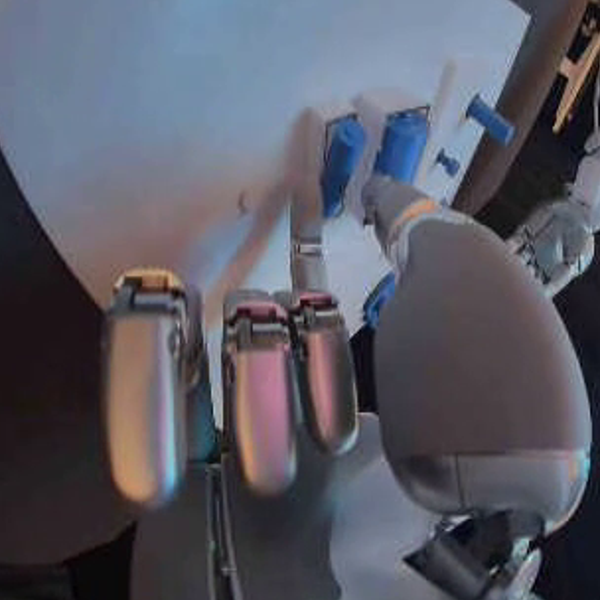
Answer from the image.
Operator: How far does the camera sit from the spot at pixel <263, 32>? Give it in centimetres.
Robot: Its depth is about 7.7 cm.
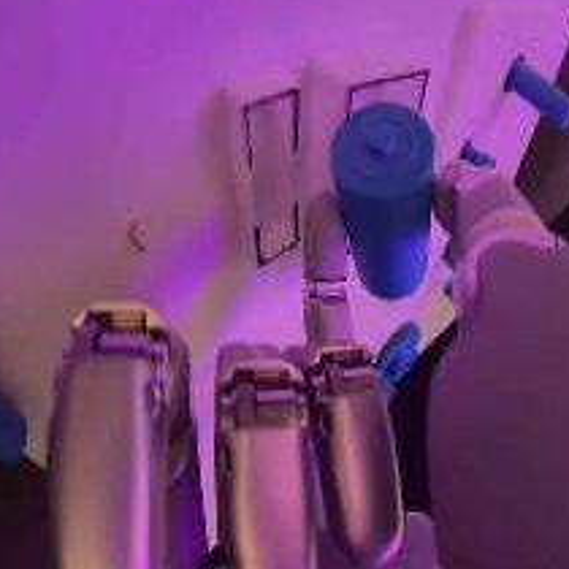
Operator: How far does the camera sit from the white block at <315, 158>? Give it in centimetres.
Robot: Its depth is about 12.8 cm.
